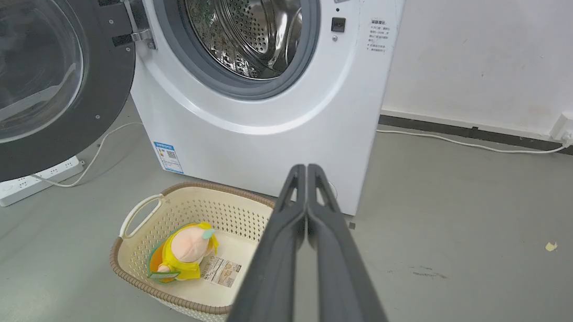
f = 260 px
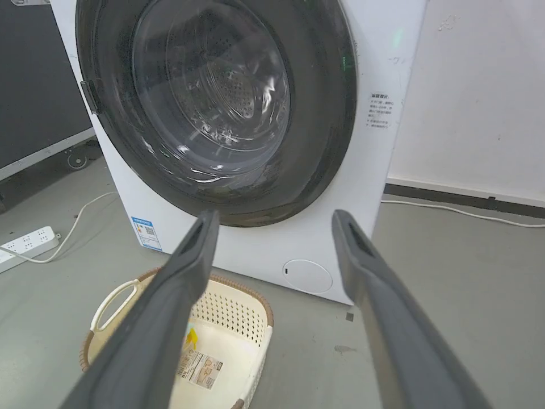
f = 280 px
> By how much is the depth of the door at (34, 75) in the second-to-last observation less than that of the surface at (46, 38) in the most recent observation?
542 millimeters
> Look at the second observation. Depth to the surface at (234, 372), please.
545 millimeters
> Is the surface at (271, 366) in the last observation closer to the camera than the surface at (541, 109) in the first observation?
yep
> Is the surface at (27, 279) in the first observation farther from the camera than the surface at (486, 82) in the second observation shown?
nope
